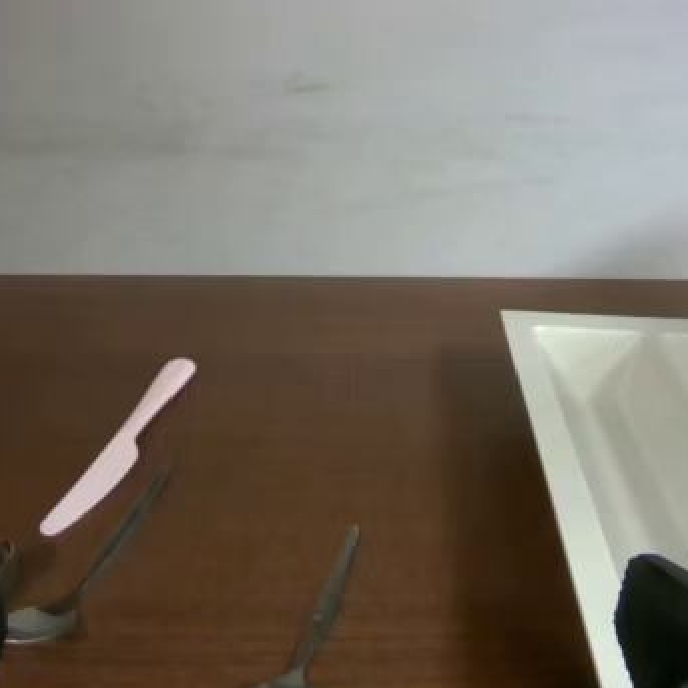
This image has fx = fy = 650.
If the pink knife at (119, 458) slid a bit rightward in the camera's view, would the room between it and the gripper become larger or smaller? Smaller.
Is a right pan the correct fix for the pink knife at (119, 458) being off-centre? No.
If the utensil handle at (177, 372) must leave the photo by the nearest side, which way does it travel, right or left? Left.
